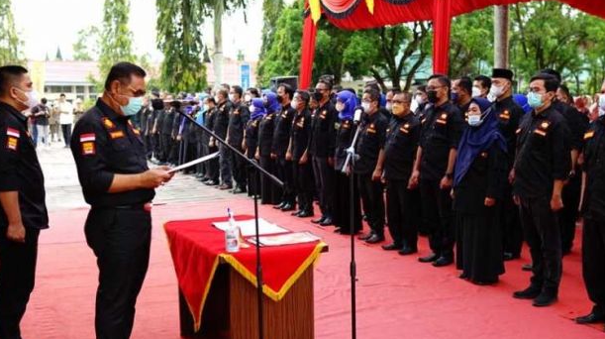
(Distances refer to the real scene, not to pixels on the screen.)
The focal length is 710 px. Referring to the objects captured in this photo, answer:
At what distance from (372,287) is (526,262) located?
170 centimetres

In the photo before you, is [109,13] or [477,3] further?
[109,13]

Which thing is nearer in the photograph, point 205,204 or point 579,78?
point 205,204

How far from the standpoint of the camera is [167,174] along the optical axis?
3.56 m

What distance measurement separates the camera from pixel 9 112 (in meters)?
4.01

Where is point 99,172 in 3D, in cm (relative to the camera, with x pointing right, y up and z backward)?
(-99, -2, -345)

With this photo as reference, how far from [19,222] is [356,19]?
861cm

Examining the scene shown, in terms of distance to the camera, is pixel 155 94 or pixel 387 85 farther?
pixel 387 85

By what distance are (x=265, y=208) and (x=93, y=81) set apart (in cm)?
2206

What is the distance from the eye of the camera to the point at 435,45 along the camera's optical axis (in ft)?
28.3

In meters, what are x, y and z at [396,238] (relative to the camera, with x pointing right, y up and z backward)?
(0.93, -0.68, -7.01)

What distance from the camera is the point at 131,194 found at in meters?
3.55

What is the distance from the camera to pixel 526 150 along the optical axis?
508 cm

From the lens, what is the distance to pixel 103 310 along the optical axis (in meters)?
3.61

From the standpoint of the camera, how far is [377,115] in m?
7.24

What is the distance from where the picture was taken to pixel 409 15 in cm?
1076

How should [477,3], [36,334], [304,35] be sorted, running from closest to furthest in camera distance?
[36,334] → [477,3] → [304,35]

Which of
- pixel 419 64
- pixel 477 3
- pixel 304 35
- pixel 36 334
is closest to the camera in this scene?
pixel 36 334

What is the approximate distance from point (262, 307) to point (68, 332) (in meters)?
1.65

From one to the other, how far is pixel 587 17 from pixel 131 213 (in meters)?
19.1

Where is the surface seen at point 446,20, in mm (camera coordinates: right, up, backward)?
(1722, 1787, -8534)

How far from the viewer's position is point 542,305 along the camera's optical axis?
506cm

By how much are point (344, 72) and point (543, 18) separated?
5754 mm
